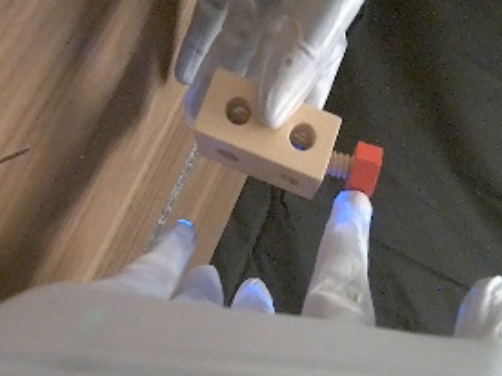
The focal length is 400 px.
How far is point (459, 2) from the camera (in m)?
0.80
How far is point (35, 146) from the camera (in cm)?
18.4
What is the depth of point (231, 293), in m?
0.62
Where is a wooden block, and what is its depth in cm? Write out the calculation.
Position in the image: (279, 155)
Edges: (202, 108), (328, 160)
Span in the image = √((328 - 202)² + (160 - 108)²) = 136 px
Actual span ≈ 5.8 cm
Distance = focal length · actual span / span in the image = 400 · 5.8 / 136 = 17.1 cm
